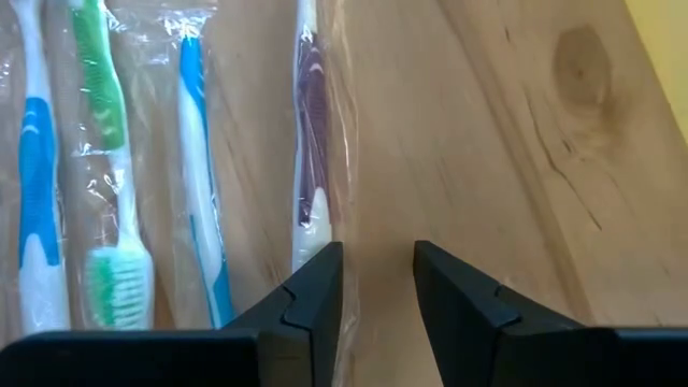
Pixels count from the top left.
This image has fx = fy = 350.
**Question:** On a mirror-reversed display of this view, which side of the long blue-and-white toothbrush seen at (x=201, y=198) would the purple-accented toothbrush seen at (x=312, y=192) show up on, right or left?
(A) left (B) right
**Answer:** A

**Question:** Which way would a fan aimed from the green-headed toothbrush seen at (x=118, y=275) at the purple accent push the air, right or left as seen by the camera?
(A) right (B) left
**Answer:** A

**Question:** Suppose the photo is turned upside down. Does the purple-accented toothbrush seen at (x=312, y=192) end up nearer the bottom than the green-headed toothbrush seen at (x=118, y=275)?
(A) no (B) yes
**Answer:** B

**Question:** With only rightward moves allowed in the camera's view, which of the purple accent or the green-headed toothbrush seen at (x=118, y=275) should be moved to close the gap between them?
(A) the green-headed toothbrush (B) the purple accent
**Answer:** A

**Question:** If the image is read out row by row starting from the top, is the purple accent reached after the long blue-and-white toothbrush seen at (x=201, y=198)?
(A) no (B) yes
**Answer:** A

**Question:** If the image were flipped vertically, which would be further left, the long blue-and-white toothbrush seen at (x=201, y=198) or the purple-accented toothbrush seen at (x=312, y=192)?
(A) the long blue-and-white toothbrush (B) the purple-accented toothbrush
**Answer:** A

